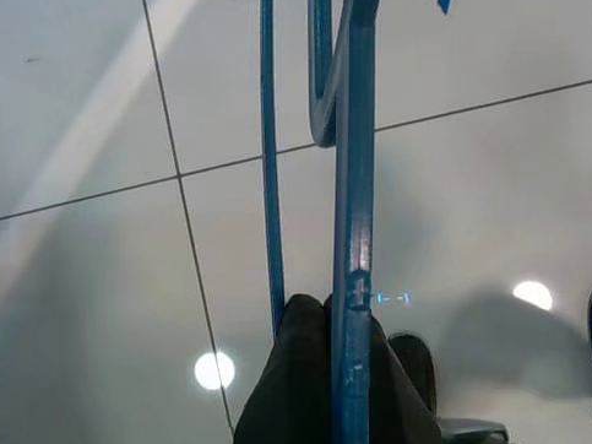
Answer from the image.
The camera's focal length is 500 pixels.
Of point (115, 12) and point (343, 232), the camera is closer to point (343, 232).
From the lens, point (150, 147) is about 71 cm away.
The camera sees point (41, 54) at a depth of 74 cm.
